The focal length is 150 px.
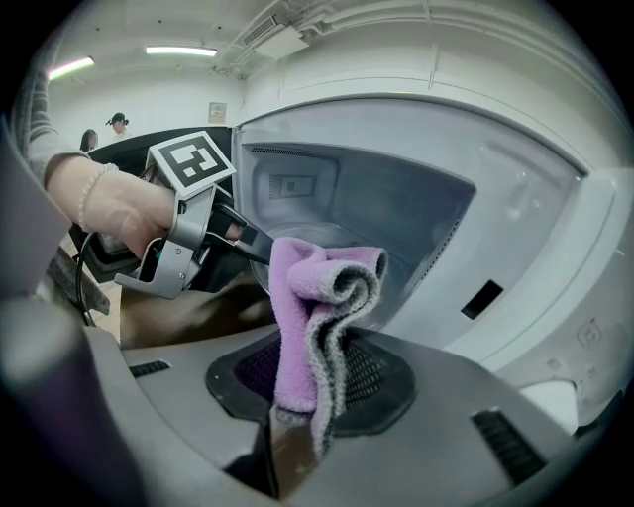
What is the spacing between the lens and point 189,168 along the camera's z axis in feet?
0.317

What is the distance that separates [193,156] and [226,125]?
128 mm

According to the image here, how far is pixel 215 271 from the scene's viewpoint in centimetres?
16.3

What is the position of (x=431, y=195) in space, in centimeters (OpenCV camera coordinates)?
(21.6, -10.7, 23.5)

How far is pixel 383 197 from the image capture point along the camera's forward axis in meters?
0.320

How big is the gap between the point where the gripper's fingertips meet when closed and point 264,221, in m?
0.258

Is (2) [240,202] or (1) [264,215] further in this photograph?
(1) [264,215]

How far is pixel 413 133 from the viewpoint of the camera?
0.053 m

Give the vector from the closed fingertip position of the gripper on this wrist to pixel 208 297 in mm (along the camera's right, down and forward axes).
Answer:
(-176, 24, 108)

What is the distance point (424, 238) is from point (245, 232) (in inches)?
12.72

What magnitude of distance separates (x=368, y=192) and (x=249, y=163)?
27.2 cm

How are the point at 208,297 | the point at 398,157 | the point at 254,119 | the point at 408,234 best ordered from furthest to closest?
the point at 408,234 → the point at 208,297 → the point at 254,119 → the point at 398,157

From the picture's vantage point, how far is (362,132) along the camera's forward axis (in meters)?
0.071

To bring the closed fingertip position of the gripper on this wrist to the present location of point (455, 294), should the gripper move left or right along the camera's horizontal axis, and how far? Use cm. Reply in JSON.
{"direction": "right", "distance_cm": 8.5}

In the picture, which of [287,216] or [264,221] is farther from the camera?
[287,216]

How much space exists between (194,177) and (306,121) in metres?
0.103

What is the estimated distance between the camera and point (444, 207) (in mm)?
223

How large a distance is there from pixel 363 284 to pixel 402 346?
0.039 metres

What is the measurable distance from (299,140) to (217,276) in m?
0.175

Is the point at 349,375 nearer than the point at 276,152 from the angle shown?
Yes

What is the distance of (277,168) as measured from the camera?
0.279 metres

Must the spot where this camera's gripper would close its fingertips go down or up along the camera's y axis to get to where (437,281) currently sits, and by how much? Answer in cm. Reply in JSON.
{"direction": "up", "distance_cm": 3.5}

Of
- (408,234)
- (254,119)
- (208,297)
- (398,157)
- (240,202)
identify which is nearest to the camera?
(398,157)

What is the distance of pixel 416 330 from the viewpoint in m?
0.090

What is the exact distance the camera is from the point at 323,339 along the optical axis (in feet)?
0.262

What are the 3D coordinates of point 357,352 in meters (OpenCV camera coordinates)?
(0.022, 0.055, 0.072)

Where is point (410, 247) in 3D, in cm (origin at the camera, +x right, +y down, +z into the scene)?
(20.7, -1.0, 30.4)
